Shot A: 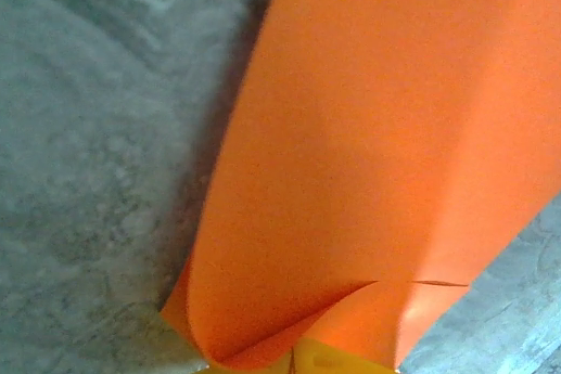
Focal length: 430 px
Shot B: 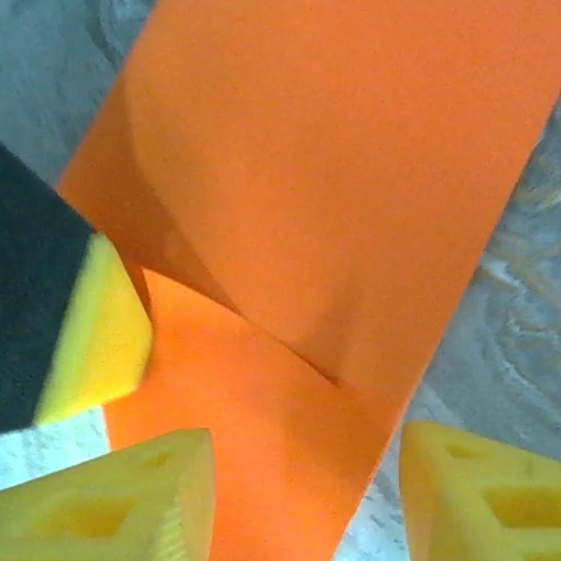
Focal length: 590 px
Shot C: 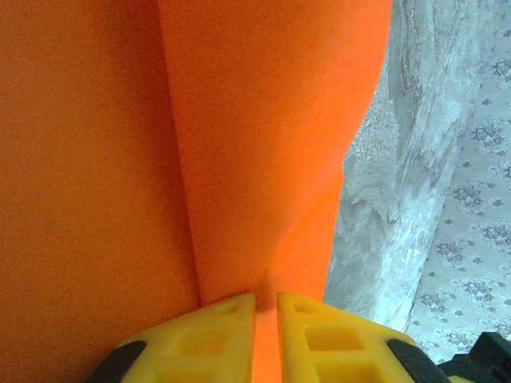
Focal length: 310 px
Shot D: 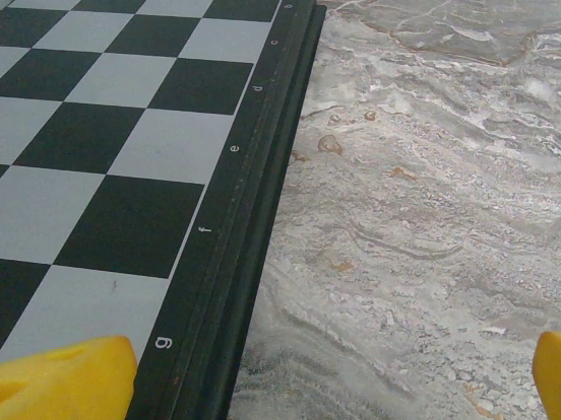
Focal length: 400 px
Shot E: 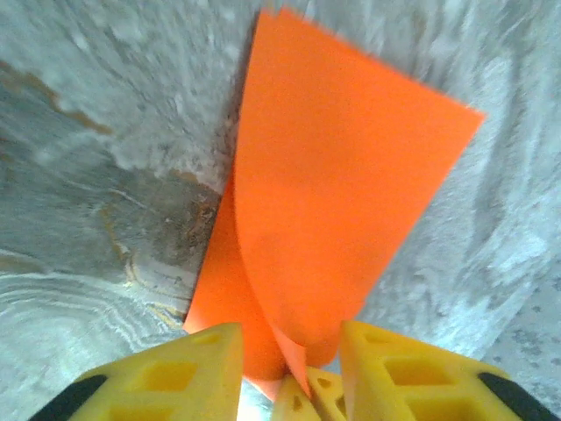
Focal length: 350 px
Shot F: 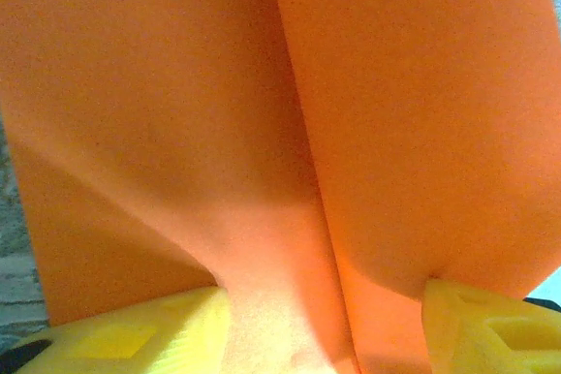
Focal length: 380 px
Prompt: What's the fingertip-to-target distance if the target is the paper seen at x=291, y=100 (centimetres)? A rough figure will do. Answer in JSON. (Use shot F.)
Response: {"answer_cm": 5}

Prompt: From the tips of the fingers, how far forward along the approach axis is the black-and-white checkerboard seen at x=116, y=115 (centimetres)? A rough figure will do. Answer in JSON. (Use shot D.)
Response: {"answer_cm": 11}

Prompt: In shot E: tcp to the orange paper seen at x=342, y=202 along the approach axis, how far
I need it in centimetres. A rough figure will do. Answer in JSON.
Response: {"answer_cm": 5}

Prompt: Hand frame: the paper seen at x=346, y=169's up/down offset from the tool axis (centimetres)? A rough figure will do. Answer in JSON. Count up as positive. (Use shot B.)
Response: {"up_cm": 3}

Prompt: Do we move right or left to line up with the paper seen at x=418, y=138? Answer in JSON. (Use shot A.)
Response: {"answer": "right"}

